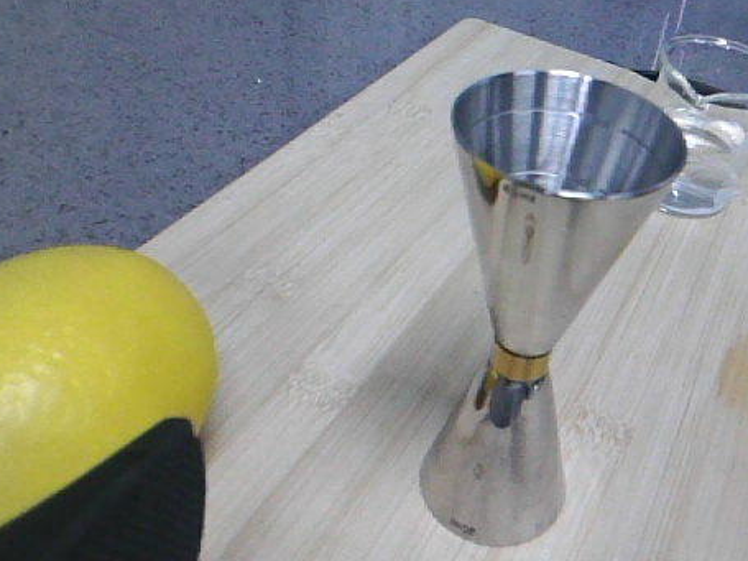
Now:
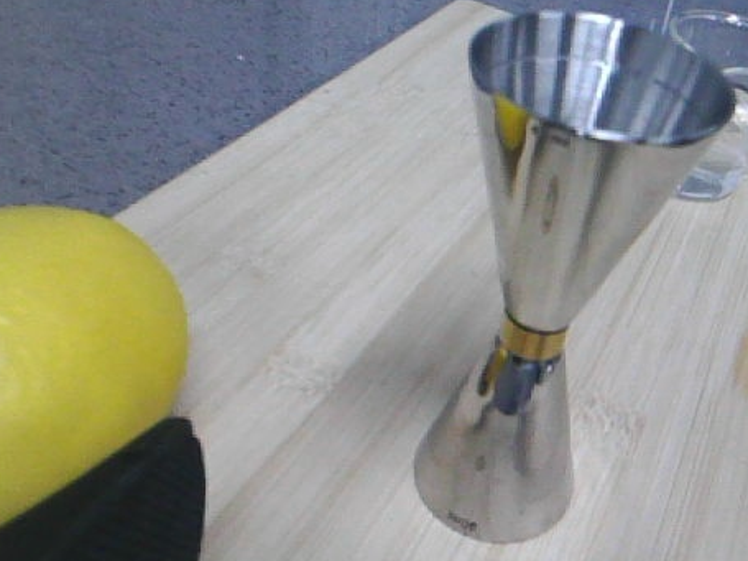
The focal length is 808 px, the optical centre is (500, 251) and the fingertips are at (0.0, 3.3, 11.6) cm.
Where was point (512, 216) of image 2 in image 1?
[493, 258]
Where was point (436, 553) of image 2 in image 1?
[440, 555]
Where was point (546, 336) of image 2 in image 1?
[532, 360]
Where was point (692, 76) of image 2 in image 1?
[654, 126]
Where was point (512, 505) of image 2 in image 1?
[506, 512]
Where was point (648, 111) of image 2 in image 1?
[615, 157]
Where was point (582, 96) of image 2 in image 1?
[557, 142]
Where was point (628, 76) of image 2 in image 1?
[598, 125]
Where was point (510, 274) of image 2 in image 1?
[496, 307]
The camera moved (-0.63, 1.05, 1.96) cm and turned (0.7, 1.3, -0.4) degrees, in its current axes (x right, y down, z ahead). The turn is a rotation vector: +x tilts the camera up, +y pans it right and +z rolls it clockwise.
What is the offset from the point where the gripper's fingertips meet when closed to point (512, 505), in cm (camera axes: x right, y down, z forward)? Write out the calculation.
Match in image 1: (506, 512)
Lens distortion: small
Without the rotation = (506, 512) rotated by (-0.7, -1.3, 0.4) degrees = (486, 523)
Disparity in x = 486 − 512 = -26 px
Pixels from centre = 486 − 500 = -14 px
Depth = (focal length × move right − pixels from centre × move ahead) / disparity = (808 × (-0.63) − (-14) × 1.96) / (-26) = (-509.04 − (-27.44)) / (-26) = -481.6 / (-26) = 18.5 cm
Right of the camera = (x − centre x) × depth / focal length = (512 − 500) × 18.5 / 808 = 0.3 cm
Down from the camera = (y − centre y) × depth / focal length = (505 − 251) × 18.5 / 808 = 5.8 cm
Offset = (right, down, depth) − fingertips = (0.3, 5.8, 18.5) − (0.0, 3.3, 11.6) = (0.3, 2.5, 6.9) cm
Is that point where the fingertips would close? no
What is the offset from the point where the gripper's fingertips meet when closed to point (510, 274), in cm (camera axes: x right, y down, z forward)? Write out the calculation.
Match in image 1: (496, 307)
Lens distortion: small
Without the rotation = (496, 307) rotated by (-0.7, -1.3, 0.4) degrees = (477, 317)
Disparity in y = 317 − 274 = 43 px
Pixels from centre = 317 − 251 = 66 px
Depth = (focal length × move down − pixels from centre × move ahead) / disparity = (808 × 1.05 − 66 × 1.96) / 43 = (848.4 − 129.36) / 43 = 719.04 / 43 = 16.7 cm
Right of the camera = (x − centre x) × depth / focal length = (510 − 500) × 16.7 / 808 = 0.2 cm
Down from the camera = (y − centre y) × depth / focal length = (274 − 251) × 16.7 / 808 = 0.5 cm
Offset = (right, down, depth) − fingertips = (0.2, 0.5, 16.7) − (0.0, 3.3, 11.6) = (0.2, -2.8, 5.1) cm
Is that point where the fingertips would close? no
